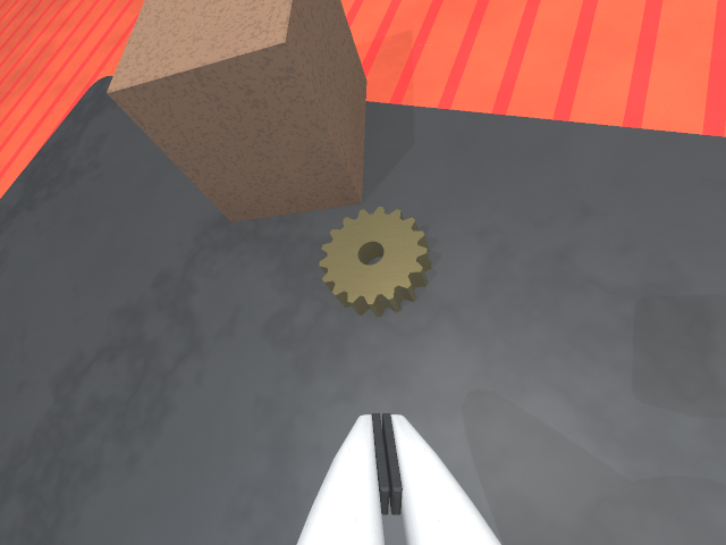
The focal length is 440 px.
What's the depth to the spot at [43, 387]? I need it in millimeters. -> 239 mm
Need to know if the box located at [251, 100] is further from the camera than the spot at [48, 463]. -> nope
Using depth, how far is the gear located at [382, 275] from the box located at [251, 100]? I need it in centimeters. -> 9.1 cm
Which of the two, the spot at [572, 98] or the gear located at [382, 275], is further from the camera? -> the spot at [572, 98]
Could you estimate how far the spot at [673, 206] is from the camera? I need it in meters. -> 0.191 m
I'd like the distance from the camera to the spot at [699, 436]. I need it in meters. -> 0.154 m
